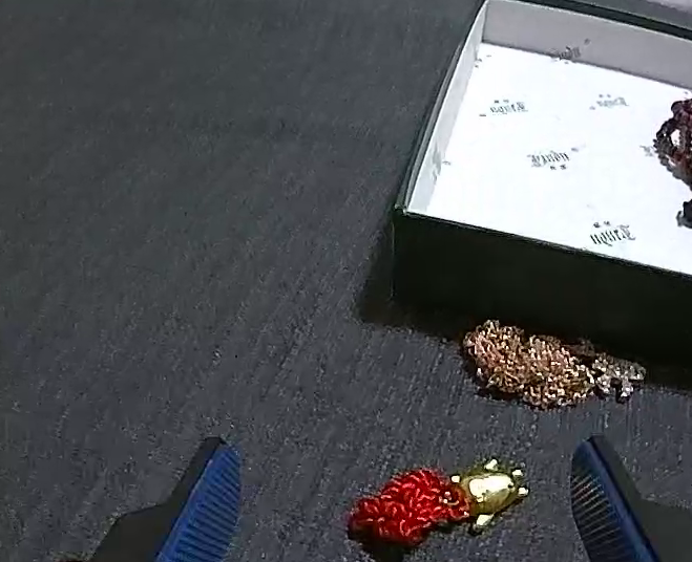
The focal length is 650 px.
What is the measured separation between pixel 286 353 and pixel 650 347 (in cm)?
10.9

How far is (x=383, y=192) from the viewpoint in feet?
0.78

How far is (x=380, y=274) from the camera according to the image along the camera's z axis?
20.8cm

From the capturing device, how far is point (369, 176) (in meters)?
0.24

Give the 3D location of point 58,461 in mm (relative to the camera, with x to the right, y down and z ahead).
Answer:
(-78, 48, 158)

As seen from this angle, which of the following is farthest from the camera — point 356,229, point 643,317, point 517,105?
point 517,105

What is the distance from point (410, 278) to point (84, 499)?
0.11 meters

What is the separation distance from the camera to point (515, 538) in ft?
0.47

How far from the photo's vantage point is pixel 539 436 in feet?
0.54

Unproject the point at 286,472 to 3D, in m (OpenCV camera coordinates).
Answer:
(-0.016, 0.048, 0.158)

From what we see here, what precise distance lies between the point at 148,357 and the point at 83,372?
2.1cm

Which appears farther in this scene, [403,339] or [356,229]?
[356,229]

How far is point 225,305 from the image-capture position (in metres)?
0.20

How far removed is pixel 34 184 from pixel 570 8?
0.28 metres

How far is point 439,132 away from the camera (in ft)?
0.76

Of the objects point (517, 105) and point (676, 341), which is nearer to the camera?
point (676, 341)

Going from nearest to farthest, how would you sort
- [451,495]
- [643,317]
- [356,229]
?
[451,495]
[643,317]
[356,229]

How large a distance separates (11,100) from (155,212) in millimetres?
141

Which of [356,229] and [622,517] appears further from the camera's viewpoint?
[356,229]

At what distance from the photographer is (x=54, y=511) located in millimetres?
147

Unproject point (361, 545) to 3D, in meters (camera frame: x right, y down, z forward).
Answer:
(0.003, 0.062, 0.144)

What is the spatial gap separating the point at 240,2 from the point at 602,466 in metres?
0.36

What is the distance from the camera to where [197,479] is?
0.324 ft
